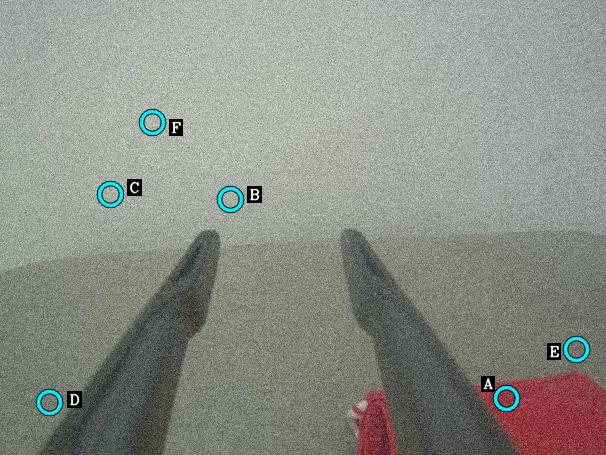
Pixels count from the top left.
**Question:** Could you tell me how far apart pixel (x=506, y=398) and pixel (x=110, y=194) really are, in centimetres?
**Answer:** 69.8 centimetres

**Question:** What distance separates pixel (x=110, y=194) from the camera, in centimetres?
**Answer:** 61.8 centimetres

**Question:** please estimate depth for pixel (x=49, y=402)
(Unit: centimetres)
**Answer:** 23.5 centimetres

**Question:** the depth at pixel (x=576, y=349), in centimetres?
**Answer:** 30.6 centimetres

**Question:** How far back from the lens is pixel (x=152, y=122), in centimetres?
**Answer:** 57.3 centimetres

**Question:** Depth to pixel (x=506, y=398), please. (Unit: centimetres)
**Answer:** 24.1 centimetres

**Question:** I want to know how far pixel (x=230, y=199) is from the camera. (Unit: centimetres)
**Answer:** 65.9 centimetres

